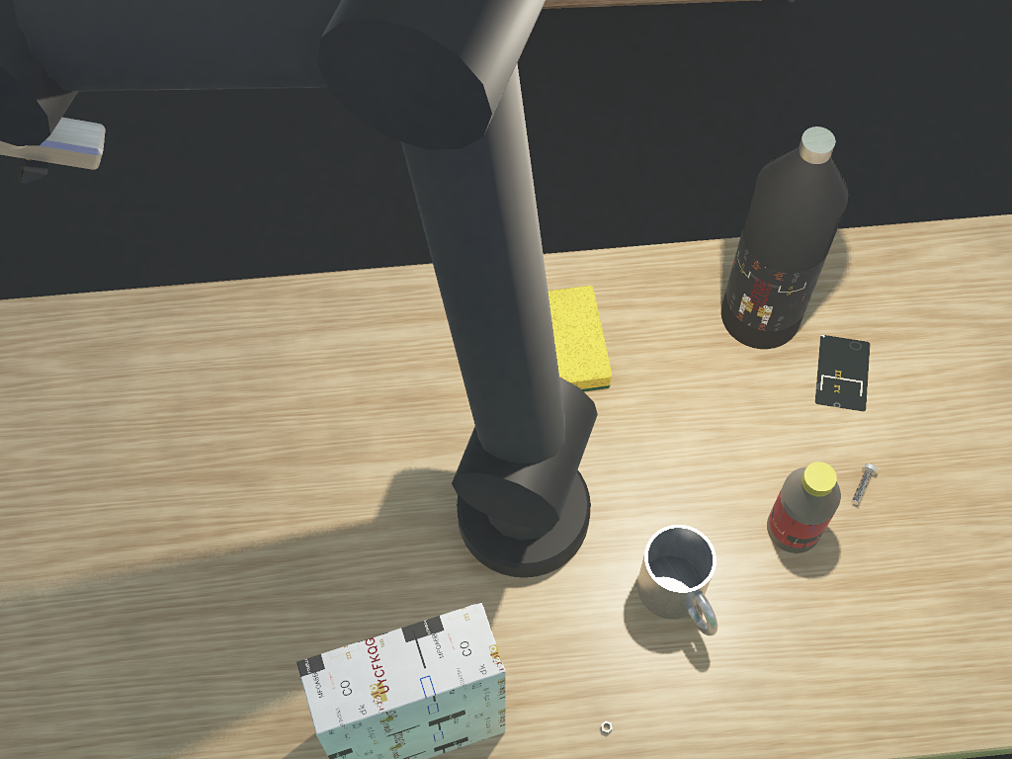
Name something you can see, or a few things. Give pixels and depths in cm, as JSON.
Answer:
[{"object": "sponge", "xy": [579, 338], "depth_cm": 144.6}, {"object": "bottle", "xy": [803, 508], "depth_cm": 128.0}]

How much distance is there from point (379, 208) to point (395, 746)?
141.0 cm

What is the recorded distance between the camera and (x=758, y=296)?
138.7 cm

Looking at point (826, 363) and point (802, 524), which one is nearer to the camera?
point (802, 524)

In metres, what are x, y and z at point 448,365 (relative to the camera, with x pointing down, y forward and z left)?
(-0.015, 1.464, 0.063)

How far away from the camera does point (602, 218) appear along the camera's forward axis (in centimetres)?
243.2

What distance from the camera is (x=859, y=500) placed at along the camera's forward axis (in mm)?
1380

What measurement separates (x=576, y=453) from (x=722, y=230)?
129.3cm

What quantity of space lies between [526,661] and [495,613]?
0.057 metres

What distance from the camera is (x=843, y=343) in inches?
58.10

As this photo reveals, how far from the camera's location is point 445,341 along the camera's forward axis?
1.478m

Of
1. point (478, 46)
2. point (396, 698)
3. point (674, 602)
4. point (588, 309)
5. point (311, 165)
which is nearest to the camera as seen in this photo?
point (478, 46)

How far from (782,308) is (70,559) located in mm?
767

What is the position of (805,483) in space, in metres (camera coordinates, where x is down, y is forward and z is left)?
(0.097, 1.262, -0.280)

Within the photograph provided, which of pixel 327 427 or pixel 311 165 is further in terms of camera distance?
pixel 311 165

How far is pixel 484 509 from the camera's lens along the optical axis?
124.6 cm

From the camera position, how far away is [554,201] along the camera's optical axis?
2449 millimetres

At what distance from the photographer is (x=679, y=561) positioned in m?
1.356
